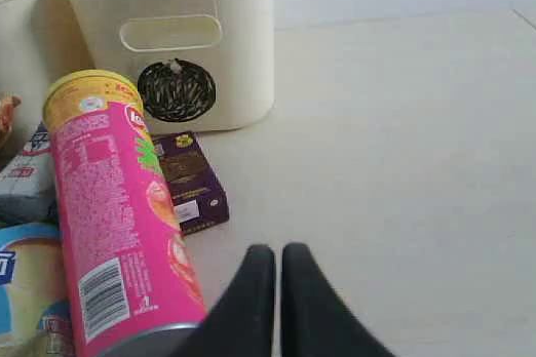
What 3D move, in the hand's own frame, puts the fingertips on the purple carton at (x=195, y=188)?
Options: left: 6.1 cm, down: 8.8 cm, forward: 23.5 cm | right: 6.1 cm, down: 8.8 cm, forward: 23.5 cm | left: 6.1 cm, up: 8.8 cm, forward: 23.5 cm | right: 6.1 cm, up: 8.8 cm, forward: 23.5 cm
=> left: 6.1 cm, down: 8.8 cm, forward: 23.5 cm
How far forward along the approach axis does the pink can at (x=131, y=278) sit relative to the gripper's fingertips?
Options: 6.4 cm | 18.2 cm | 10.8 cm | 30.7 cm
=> 10.8 cm
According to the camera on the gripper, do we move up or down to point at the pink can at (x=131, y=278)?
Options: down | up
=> down
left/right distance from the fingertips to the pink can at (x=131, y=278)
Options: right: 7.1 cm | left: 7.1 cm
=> left: 7.1 cm
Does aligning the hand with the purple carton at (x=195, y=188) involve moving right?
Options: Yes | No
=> No
